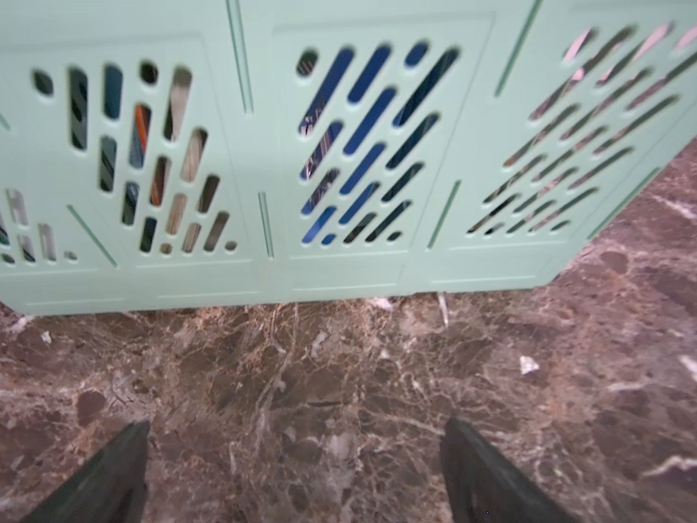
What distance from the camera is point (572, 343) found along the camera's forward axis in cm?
20.7

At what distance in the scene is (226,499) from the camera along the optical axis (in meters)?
0.144

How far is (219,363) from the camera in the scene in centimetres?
17.6

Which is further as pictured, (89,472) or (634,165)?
(634,165)

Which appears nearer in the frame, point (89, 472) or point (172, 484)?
point (89, 472)

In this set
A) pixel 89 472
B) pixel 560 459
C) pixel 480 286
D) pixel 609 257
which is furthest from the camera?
pixel 609 257

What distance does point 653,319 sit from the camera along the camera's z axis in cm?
22.0

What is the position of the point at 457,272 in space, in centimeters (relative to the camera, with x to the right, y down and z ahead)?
(5.9, 0.6, 19.6)

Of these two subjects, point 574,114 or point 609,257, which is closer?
point 574,114

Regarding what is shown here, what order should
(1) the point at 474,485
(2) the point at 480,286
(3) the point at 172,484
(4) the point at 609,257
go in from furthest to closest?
(4) the point at 609,257 → (2) the point at 480,286 → (3) the point at 172,484 → (1) the point at 474,485

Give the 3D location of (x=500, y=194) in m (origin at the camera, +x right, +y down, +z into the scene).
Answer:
(0.064, -0.028, 0.154)

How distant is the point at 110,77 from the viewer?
88 mm

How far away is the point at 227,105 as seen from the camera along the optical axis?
9.9 centimetres

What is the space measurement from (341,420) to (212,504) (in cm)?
7.0

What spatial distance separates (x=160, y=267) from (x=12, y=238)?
0.212 feet

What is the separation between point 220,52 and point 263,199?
0.056 m

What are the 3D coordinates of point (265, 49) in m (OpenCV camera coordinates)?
(-0.024, -0.057, 0.089)

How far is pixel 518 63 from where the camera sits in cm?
10.7

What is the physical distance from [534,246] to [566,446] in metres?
0.090

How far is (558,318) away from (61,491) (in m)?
0.238

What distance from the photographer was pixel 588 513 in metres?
0.162

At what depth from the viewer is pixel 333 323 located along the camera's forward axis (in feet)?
0.646

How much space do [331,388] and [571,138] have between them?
5.76 inches
